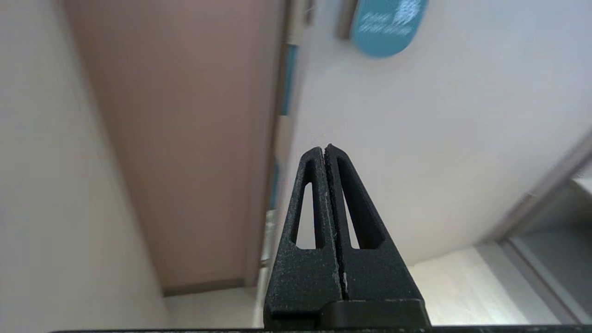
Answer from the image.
The surface at (51, 171) sits 316 mm from the camera.
Measured from the camera, the surface at (53, 76) is 343 mm away.
Of the surface at (403, 127) and the surface at (541, 286), the one with the larger depth is the surface at (541, 286).
Going straight from the surface at (403, 127) to the surface at (480, 218) covers 686 mm.
The actual distance between the surface at (3, 33) and the surface at (53, 76) is close to 94 mm.
Between the surface at (480, 218) and the surface at (3, 33), the one that comes first in depth is the surface at (3, 33).
Measured point to point, the surface at (43, 307) and the surface at (51, 171) are 136 mm apart.
The camera depth at the surface at (43, 307) is 279 mm.
